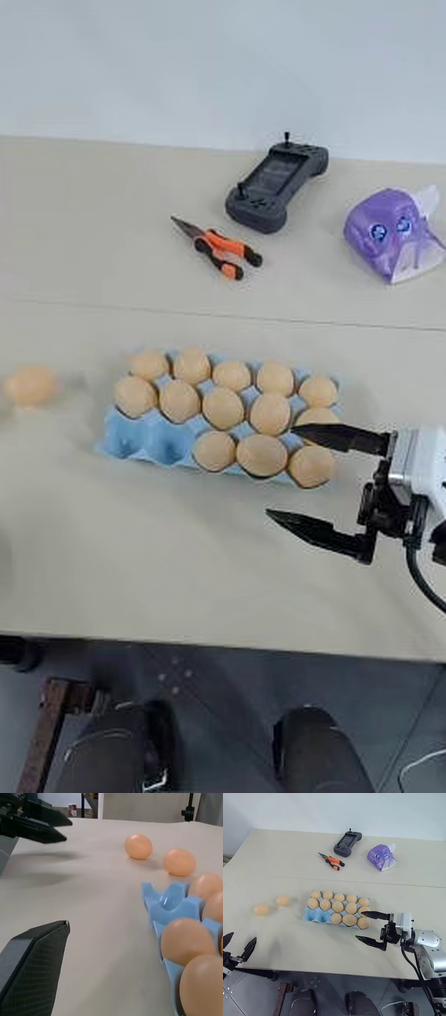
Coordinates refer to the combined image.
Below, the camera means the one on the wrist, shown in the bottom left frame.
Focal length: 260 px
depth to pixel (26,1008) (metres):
0.07
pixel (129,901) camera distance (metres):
0.32
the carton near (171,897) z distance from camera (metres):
0.29
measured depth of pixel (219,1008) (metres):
0.14
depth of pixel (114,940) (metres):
0.26
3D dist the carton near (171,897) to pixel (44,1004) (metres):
0.23
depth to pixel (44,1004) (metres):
0.08
